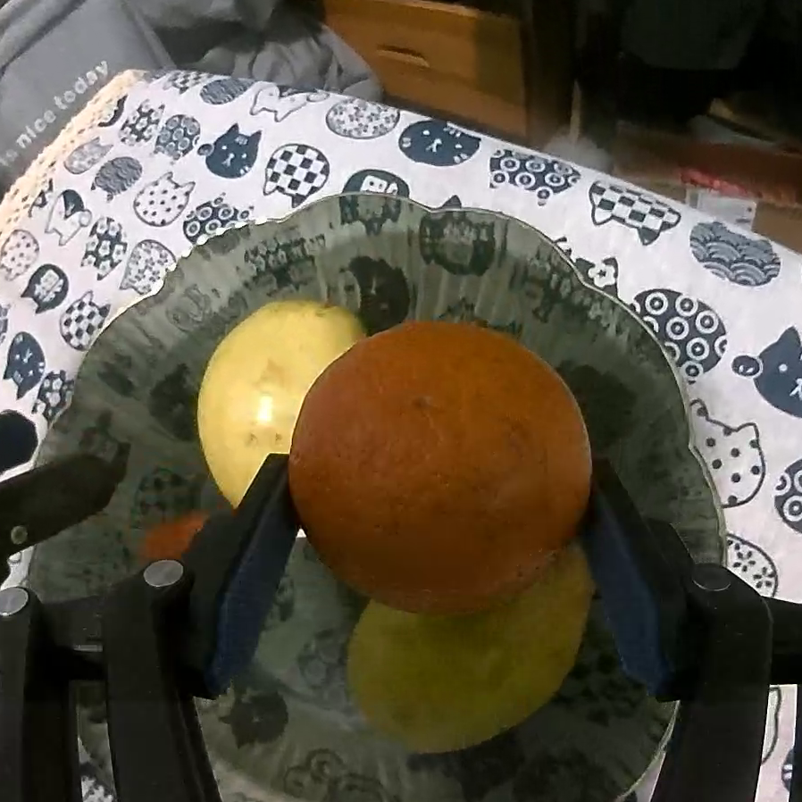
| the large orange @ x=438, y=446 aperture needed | 56 millimetres |
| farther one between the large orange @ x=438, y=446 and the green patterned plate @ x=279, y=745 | the green patterned plate |
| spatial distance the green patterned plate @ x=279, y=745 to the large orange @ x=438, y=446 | 168 millimetres |
